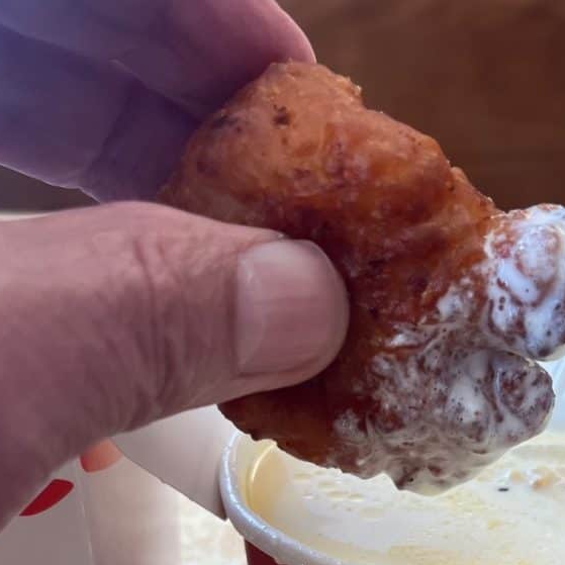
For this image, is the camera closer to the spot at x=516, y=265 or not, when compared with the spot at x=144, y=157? yes
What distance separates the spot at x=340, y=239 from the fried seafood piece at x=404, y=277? As the crow flies, the spot at x=340, y=239 to the fried seafood piece at x=404, y=277 is 0.4 in.
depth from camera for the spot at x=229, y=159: The camera's distance to the spot at x=229, y=159 comes out to 9.6 in.
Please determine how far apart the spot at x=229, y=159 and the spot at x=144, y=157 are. In the real scene, the spot at x=229, y=159 and the spot at x=144, y=157 are separated by 1.8 in, point to point.
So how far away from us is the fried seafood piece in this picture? The z-distance from the camera to the fried seafood piece is 9.6 in.
